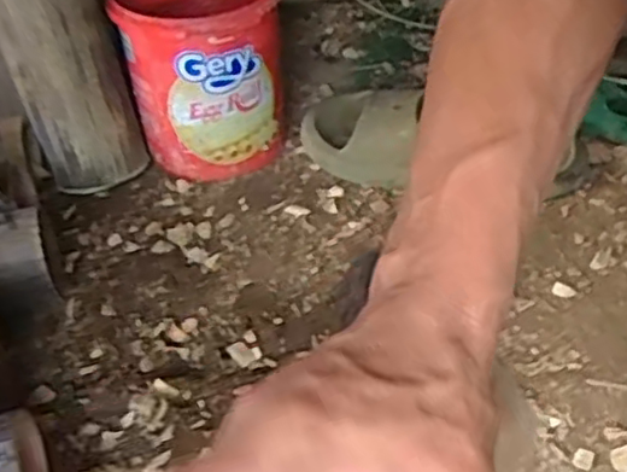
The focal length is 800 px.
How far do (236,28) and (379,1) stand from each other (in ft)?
1.066

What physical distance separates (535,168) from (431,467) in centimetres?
11.6

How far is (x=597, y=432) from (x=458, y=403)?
30.3cm

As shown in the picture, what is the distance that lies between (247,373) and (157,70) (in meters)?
0.258

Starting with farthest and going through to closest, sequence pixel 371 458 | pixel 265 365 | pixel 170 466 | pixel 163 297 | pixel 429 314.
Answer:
pixel 163 297 > pixel 265 365 > pixel 170 466 > pixel 429 314 > pixel 371 458

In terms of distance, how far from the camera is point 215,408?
1.831 ft

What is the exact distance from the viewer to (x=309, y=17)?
88.2 centimetres

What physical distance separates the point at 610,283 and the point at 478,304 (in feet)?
1.240

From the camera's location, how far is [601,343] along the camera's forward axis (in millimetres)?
565

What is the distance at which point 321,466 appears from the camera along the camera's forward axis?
23.6cm

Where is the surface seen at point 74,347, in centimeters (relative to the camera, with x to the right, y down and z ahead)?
(-17.9, 8.3, 61.5)

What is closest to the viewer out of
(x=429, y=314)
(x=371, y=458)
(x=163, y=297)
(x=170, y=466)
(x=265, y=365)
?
(x=371, y=458)

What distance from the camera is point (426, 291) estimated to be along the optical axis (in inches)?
10.81

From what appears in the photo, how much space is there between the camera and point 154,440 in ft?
1.811

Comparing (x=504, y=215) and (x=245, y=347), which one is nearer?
(x=504, y=215)

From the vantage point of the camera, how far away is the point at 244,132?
2.326 feet

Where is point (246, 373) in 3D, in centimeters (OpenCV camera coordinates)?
(-4.8, 9.9, 57.8)

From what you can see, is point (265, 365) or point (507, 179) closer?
point (507, 179)

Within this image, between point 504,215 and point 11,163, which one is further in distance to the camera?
point 11,163

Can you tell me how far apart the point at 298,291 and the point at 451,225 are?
13.86 inches

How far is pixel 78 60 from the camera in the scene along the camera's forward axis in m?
0.661

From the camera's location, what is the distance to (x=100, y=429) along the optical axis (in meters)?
0.562

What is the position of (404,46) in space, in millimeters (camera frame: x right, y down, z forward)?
(97, -201, 852)
